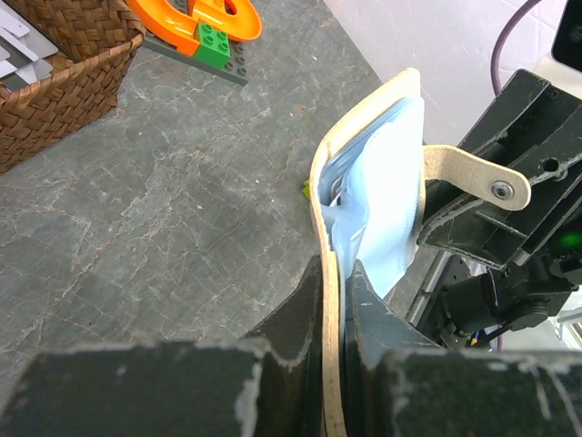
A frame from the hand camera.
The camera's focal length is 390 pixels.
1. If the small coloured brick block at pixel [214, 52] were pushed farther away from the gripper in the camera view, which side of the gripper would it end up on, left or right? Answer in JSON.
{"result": "left"}
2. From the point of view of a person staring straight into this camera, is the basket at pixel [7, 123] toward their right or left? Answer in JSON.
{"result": "right"}
